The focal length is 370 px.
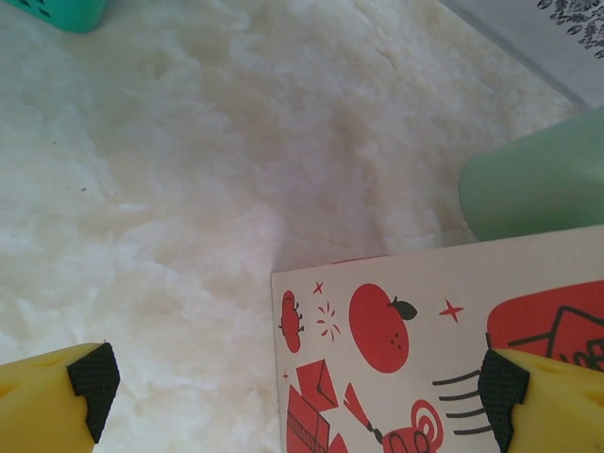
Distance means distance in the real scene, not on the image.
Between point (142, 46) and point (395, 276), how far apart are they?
0.229 m

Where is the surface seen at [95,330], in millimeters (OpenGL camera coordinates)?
(-114, -58, -210)

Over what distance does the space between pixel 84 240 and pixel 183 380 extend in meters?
0.103

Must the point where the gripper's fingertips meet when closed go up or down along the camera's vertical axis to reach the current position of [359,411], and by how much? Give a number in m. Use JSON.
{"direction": "down", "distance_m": 0.050}

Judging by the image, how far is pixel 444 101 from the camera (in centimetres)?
38.2

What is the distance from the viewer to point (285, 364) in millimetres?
237

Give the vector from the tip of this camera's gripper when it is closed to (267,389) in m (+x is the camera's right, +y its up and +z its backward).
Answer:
(-0.020, -0.072, -0.153)

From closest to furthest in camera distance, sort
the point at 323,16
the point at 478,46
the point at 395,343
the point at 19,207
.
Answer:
the point at 395,343 → the point at 19,207 → the point at 323,16 → the point at 478,46

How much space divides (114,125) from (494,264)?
8.97 inches

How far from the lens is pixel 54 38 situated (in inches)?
8.99

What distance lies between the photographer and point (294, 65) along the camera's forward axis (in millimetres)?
306

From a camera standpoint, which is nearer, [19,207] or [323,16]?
[19,207]

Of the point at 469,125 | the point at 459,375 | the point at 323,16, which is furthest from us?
the point at 469,125

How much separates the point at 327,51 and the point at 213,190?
16.9cm

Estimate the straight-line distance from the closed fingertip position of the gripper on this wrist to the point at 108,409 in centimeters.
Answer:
5.0

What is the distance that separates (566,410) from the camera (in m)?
0.067

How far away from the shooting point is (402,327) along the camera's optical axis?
5.77 inches

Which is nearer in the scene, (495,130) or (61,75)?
(61,75)

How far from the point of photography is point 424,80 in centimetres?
37.4

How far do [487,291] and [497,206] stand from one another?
0.833ft

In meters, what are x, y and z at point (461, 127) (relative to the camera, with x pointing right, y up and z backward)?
(0.173, 0.106, -0.386)

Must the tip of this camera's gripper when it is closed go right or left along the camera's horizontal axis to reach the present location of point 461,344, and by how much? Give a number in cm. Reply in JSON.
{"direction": "right", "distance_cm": 5.5}

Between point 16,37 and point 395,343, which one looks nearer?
point 395,343

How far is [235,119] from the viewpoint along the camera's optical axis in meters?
0.273

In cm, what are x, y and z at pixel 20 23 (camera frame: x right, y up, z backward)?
(-16.6, 12.4, -22.1)

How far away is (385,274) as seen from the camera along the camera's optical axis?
0.156 metres

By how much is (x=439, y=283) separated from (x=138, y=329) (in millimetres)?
174
